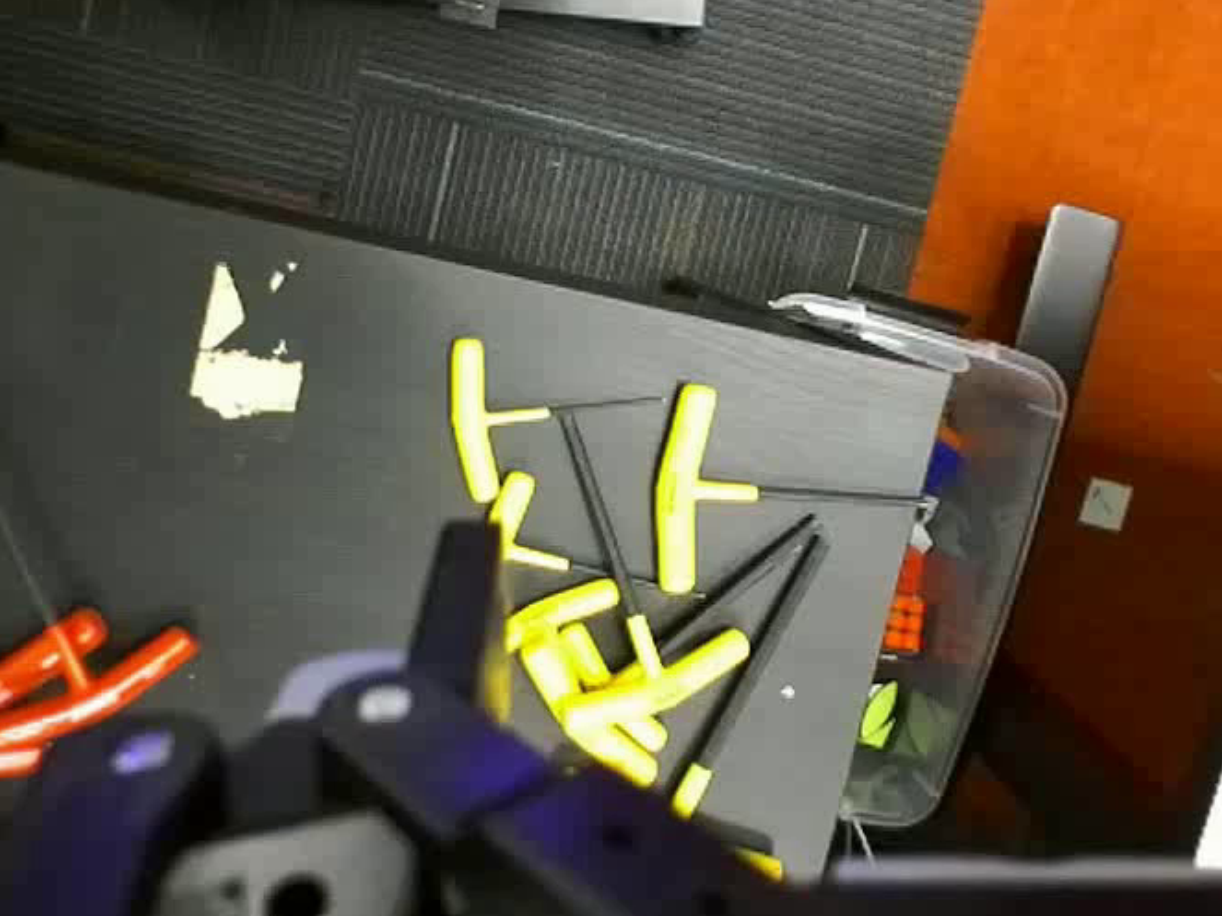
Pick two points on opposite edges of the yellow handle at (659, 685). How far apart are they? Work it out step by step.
True size: about 10.2 cm
Opposite edges: (566, 727), (748, 647)
Apparent size = sqrt((748 - 566)^2 + (727 - 647)^2) = 199 px
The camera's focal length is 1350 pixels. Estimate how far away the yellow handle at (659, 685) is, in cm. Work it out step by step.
Distance = focal length * true size / apparent size = 1350 * 10.2 / 199 = 69.2 cm
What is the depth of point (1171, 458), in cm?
155.7
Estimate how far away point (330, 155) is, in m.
1.412
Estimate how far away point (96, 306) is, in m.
0.643
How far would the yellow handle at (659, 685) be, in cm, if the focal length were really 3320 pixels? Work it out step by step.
Distance = focal length * true size / apparent size = 3320 * 10.2 / 199 = 170.2 cm
